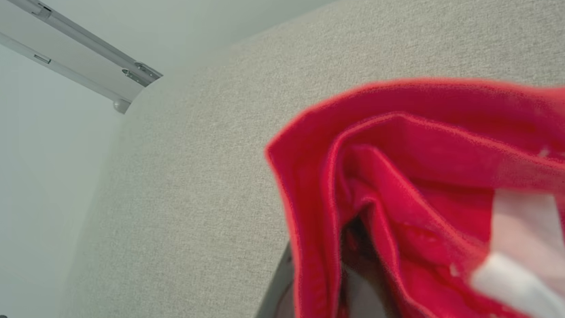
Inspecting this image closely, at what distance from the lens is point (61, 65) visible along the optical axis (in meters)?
0.980

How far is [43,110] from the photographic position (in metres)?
0.922

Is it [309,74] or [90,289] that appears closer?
[309,74]

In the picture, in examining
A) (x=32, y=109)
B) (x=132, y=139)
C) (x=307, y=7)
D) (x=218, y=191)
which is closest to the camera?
(x=218, y=191)

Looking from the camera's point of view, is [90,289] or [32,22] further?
[32,22]

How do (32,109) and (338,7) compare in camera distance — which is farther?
(32,109)

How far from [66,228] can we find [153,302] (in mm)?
672

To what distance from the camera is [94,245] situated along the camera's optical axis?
0.516 meters

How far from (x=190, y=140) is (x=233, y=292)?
21.2cm

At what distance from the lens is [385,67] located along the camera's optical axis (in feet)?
0.943

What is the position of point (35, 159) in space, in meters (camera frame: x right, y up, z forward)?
(-0.615, -0.001, 0.884)

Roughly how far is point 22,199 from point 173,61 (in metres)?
0.535

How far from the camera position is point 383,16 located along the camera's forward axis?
1.068ft

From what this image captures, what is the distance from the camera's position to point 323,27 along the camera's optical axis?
1.248ft

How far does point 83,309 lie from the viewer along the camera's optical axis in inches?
18.71

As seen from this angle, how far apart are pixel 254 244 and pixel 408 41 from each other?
223mm

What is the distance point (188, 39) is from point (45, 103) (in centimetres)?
40.7

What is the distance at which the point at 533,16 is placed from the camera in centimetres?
22.5

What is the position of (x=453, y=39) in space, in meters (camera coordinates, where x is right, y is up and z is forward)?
(0.135, 0.094, 0.258)

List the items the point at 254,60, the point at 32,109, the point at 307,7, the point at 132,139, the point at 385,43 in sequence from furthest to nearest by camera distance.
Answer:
1. the point at 32,109
2. the point at 307,7
3. the point at 132,139
4. the point at 254,60
5. the point at 385,43

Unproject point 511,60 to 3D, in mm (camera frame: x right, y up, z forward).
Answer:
(158, 68, 221)

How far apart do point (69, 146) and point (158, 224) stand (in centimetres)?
69.1

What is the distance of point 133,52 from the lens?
41.75 inches
